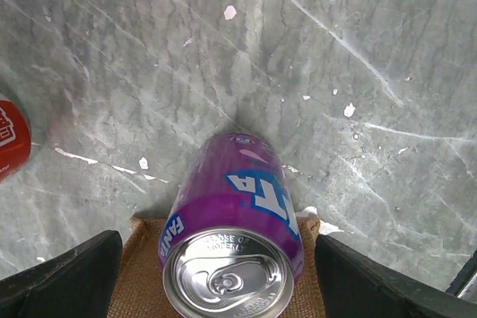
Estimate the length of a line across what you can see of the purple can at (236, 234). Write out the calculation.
True span ≈ 5.9 cm
Endpoints: (172, 210), (302, 260)
Span in pixels = √((302 − 172)² + (260 − 210)²) = 139 px
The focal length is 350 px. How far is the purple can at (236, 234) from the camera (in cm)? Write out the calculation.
Distance = focal length × true span ÷ span in pixels = 350 × 5.9 ÷ 139 = 14.9 cm
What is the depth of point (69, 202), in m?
0.266
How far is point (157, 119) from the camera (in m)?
0.234
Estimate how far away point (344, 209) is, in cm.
25.3
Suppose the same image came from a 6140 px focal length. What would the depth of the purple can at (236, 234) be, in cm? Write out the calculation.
Distance = focal length × true span ÷ span in pixels = 6140 × 5.9 ÷ 139 = 260.6 cm
